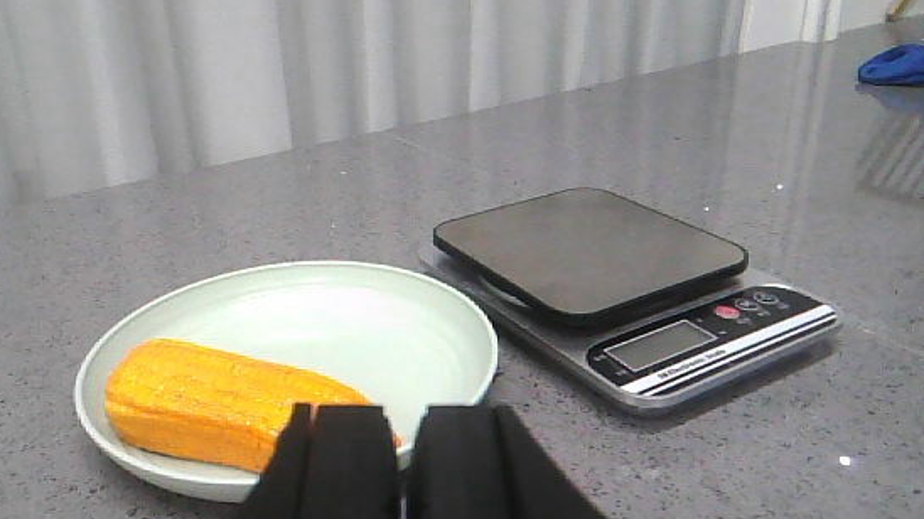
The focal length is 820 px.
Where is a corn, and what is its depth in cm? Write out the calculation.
Position in the image: (182, 400)
Opposite edges: (222, 462), (247, 355)
Apparent size = √((247 - 222)² + (462 - 355)²) = 110 px
Physical size ≈ 4.7 cm
Depth = focal length × physical size / apparent size = 820 × 4.7 / 110 = 35.0 cm
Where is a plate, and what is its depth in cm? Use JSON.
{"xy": [385, 329], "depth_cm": 45.6}
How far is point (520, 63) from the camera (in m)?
0.950
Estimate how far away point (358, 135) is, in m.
0.855
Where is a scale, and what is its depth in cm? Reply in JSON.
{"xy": [639, 300], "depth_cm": 41.8}
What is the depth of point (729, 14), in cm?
110.3
